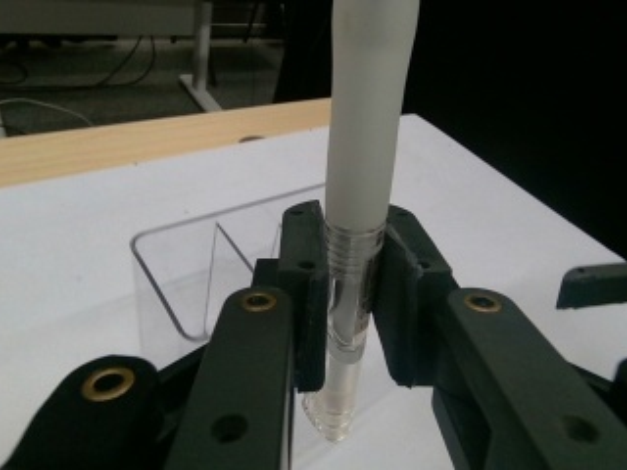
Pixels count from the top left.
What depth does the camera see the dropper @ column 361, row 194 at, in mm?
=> 85mm
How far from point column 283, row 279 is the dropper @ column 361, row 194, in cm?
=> 2.3cm
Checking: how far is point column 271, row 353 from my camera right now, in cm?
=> 6.1cm
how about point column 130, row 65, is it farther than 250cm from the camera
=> No
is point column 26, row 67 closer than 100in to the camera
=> Yes
